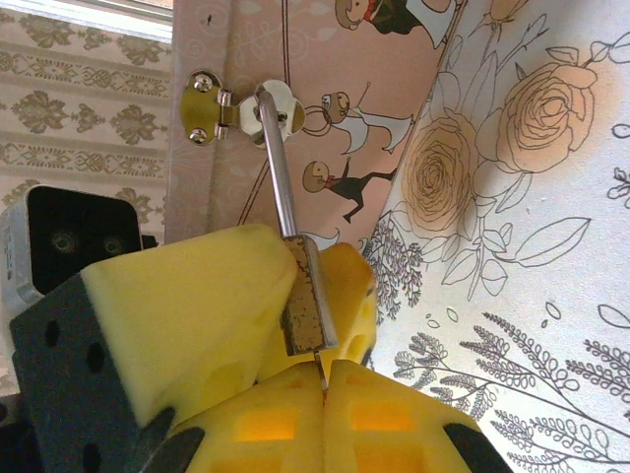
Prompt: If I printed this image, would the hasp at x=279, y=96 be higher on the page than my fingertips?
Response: yes

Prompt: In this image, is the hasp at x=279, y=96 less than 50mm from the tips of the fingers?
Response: no

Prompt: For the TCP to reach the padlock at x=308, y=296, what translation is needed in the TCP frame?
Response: 3mm to the left, 22mm up and 4mm forward

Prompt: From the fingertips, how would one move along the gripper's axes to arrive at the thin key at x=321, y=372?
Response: 0mm to the left, 10mm up and 7mm back

